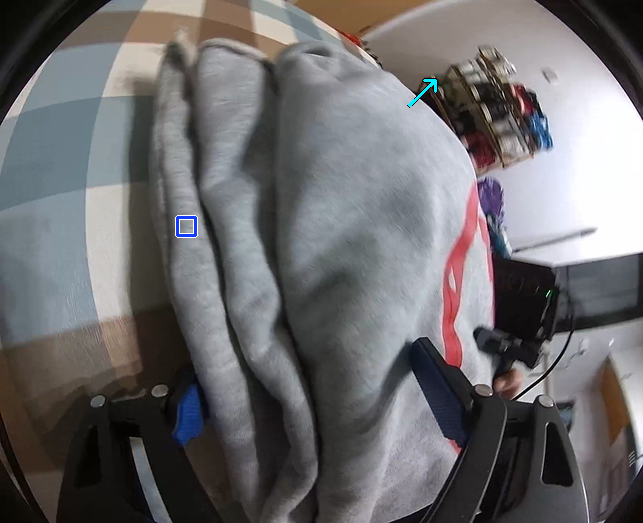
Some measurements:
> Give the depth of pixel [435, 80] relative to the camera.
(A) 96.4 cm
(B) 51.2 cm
(A)
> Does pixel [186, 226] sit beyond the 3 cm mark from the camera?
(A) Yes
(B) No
(A)
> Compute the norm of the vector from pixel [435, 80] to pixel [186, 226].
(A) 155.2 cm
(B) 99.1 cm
(A)
